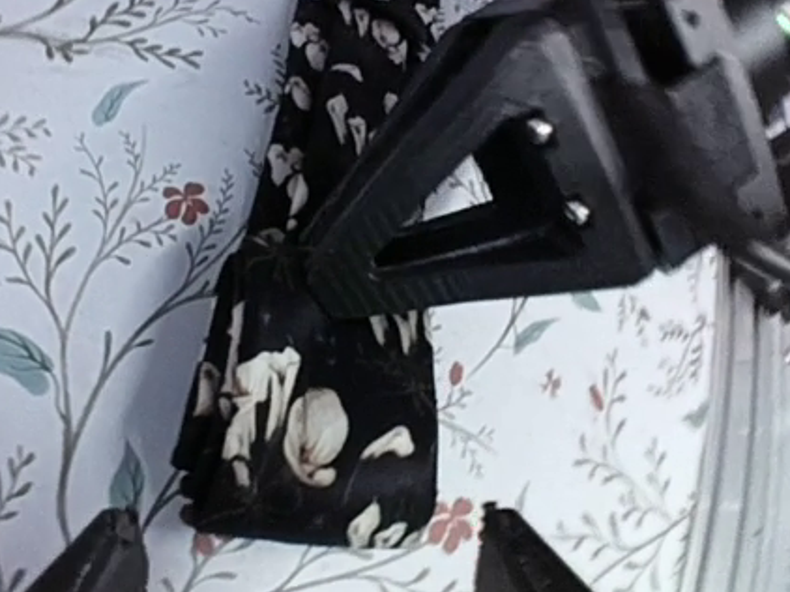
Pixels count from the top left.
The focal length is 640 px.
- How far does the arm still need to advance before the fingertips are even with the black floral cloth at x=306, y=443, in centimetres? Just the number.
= 3.6
